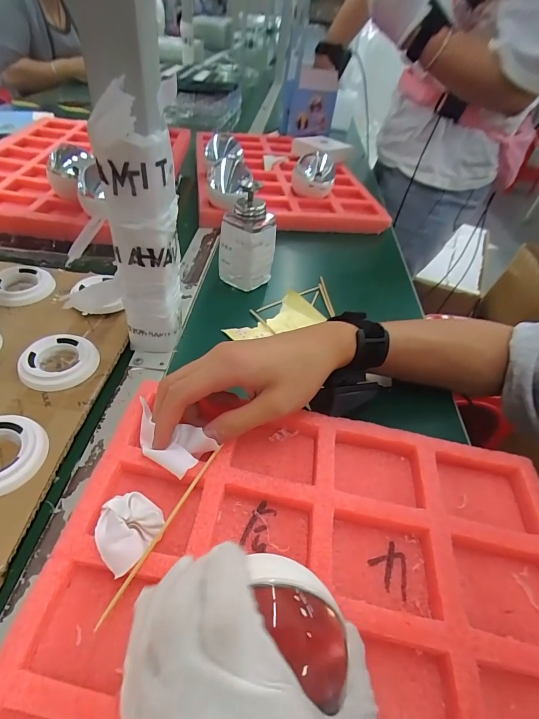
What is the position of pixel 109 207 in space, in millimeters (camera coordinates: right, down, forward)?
(-124, -114, 277)

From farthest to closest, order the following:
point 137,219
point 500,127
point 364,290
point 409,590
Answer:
point 500,127 → point 364,290 → point 137,219 → point 409,590

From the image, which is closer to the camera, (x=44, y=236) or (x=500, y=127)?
(x=44, y=236)

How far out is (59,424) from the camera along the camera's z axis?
287mm

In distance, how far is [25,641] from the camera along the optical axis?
0.16 meters

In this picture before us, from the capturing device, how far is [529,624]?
0.22 meters

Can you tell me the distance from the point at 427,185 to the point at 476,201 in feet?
0.50

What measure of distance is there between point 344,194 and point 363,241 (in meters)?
0.14

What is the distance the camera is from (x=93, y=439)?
11.35 inches

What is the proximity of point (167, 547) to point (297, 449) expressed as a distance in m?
0.13

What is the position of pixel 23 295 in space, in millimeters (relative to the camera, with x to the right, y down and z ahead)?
(-279, -70, 390)

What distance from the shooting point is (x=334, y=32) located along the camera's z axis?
2.904ft

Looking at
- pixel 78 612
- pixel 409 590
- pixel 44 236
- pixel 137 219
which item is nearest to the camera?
pixel 78 612

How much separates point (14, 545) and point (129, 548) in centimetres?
8.8

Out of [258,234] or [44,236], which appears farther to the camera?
[44,236]

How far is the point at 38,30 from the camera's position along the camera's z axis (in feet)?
4.36

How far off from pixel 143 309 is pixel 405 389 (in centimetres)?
27.5

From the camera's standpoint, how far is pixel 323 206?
0.68 meters

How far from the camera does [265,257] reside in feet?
1.56

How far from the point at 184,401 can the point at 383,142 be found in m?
0.88

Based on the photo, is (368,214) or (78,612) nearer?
(78,612)

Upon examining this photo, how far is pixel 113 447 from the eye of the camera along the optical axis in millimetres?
253

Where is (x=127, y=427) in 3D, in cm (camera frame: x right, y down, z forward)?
(-11.3, 5.5, 26.9)
